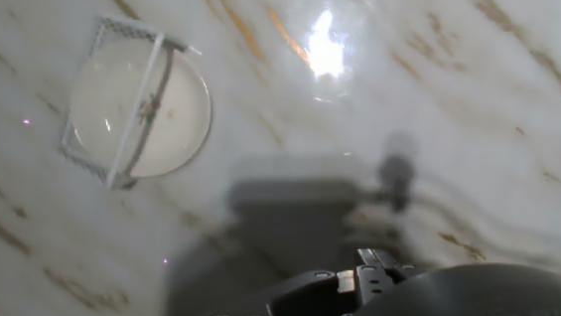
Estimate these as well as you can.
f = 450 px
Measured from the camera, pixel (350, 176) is 0.36 m away.
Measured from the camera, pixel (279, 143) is 0.36 m away.
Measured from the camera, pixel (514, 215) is 0.36 m away.
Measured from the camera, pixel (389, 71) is 0.35 m away.
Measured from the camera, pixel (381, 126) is 0.35 m away.
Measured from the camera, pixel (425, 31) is 0.34 m away.
